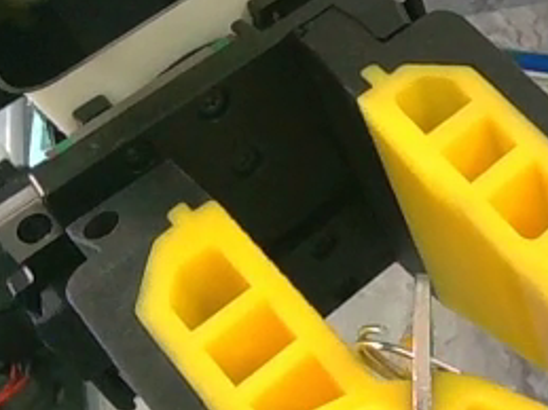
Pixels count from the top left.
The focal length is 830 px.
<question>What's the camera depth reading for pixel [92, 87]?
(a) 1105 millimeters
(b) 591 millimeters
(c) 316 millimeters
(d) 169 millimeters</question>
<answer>d</answer>
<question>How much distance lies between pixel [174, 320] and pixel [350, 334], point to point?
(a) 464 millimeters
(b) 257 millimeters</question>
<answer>a</answer>
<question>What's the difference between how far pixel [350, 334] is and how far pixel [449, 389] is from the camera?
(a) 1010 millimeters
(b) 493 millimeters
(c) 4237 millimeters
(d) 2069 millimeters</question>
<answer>b</answer>
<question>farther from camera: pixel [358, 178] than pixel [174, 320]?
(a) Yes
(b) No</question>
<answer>a</answer>
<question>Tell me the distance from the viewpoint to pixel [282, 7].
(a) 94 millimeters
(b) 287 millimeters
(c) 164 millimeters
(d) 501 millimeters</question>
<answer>c</answer>
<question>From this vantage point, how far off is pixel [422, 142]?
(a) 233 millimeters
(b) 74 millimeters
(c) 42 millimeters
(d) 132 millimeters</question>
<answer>d</answer>
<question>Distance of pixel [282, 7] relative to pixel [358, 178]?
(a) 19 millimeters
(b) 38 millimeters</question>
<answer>b</answer>
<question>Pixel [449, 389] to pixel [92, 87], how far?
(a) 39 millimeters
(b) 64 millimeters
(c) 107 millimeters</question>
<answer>c</answer>
